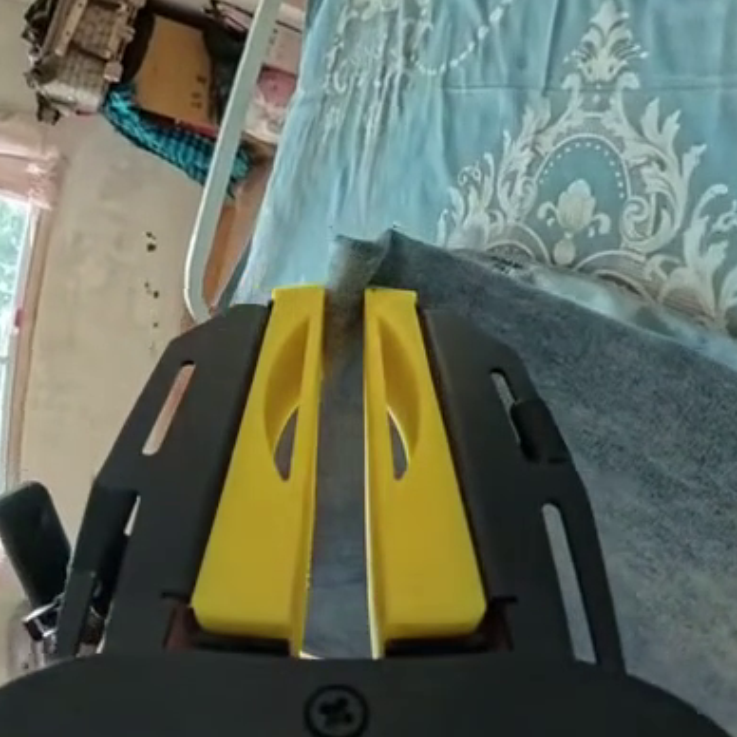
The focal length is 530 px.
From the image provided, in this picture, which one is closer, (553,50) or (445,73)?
(553,50)

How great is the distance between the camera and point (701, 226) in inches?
11.97

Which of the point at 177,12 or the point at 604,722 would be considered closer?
the point at 604,722

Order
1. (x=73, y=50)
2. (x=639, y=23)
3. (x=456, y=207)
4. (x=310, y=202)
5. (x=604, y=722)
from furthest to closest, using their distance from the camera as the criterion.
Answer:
(x=73, y=50) → (x=310, y=202) → (x=456, y=207) → (x=639, y=23) → (x=604, y=722)

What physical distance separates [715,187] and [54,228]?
11.309 feet

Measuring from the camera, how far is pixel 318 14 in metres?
0.863

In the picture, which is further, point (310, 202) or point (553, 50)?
point (310, 202)

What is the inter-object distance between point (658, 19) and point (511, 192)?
196 millimetres

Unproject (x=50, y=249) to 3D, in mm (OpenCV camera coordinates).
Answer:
(-1990, -704, 2908)

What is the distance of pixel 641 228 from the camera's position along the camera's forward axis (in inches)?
13.58

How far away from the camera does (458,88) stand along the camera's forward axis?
526 millimetres

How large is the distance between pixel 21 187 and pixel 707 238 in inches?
133.52

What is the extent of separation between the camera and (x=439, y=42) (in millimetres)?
559

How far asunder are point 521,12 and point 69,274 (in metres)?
3.311

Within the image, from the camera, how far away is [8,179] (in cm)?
257.0

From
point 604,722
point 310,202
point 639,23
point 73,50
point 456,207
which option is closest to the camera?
point 604,722

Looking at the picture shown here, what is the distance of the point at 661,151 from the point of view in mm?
329

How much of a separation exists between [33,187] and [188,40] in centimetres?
135.6

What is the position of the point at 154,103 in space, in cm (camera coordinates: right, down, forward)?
(-98.1, -119.8, 212.0)

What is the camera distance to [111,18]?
1.779 meters

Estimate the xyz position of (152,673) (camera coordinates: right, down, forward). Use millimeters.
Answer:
(-23, 34, 50)

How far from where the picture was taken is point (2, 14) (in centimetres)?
217.6

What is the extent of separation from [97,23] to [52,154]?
113.7cm
